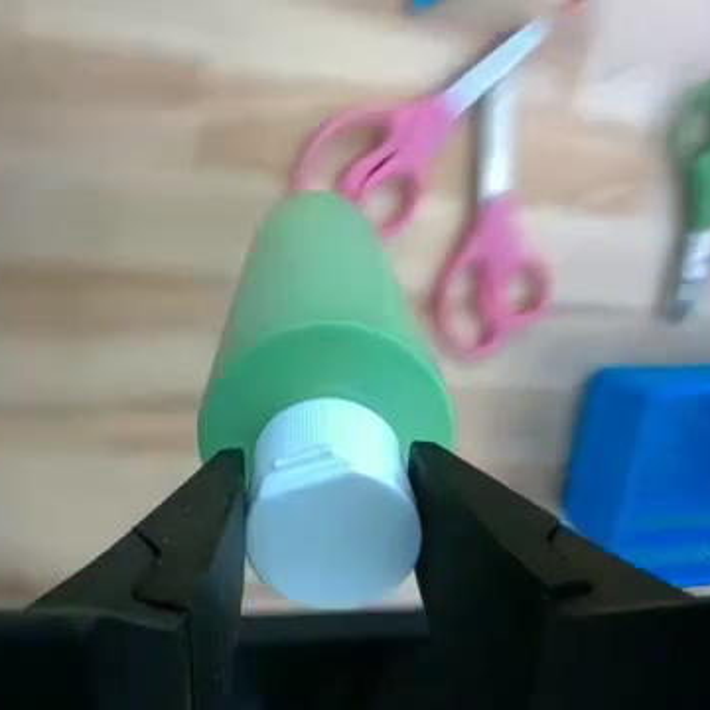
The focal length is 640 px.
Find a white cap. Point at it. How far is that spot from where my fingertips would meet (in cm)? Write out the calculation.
Where the fingertips would meet: at (321, 473), depth ≈ 11.0 cm
White cap: at (332, 513), depth ≈ 9.6 cm
Forward = object depth - fingertip depth = 9.6 - 11.0 = -1.4 cm
Right of the fingertips ≈ 0.0 cm
Down from the fingertips ≈ 0.4 cm
Total distance = √(forward² + right² + down²) = √((-1.4)² + 0.0² + 0.4²) = 1.5 cm
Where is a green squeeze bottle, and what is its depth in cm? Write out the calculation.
Position in the image: (324, 395)
Edges: (214, 365), (453, 441)
Span in pixels = √((453 - 214)² + (441 - 365)²) = 251 px
True span ≈ 4.6 cm
Distance from the camera = focal length × true span / span in pixels = 640 × 4.6 / 251 = 11.7 cm
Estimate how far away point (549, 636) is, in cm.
5.8
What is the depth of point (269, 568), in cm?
9.9
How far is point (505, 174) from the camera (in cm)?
29.4
